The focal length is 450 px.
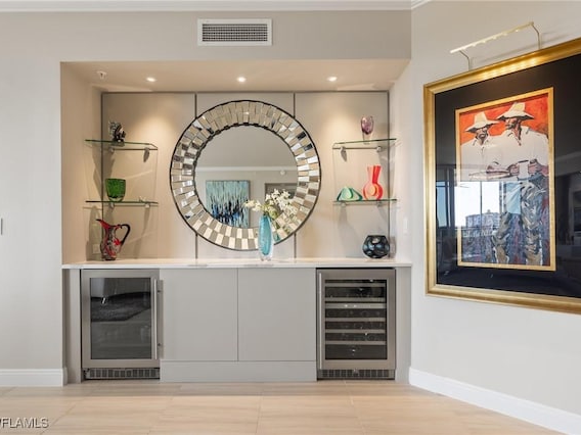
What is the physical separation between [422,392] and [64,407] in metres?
2.36

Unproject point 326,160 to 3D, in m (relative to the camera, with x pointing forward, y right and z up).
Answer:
(3.90, 0.32, 0.49)

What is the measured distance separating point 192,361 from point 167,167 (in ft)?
5.42

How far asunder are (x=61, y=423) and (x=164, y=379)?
771mm

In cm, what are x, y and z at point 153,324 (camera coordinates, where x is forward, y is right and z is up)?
(335, -100, -78)

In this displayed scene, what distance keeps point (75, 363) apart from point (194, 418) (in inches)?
47.4

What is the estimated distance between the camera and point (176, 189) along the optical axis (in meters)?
3.95

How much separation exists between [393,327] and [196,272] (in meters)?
1.50

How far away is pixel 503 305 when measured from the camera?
2.75 m

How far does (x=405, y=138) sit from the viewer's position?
11.2ft

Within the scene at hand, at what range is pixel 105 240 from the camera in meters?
3.66

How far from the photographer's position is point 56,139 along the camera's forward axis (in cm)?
332

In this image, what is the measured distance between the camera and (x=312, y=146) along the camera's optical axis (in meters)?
3.89

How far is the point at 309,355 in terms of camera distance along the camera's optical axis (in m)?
3.32

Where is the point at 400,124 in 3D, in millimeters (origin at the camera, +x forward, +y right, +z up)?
(3521, 863, 734)

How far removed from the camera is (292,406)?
9.44 feet

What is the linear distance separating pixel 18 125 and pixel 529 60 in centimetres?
344

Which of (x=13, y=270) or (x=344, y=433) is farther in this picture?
(x=13, y=270)

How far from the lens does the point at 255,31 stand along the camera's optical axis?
3.23 metres

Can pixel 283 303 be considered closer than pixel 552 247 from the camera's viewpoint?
No
